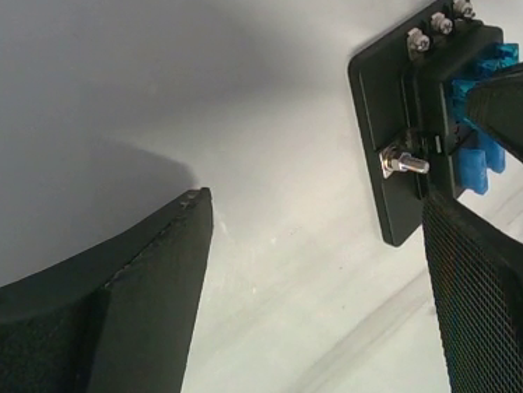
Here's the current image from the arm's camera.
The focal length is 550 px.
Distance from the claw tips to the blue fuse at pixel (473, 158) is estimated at 7.8 centimetres.
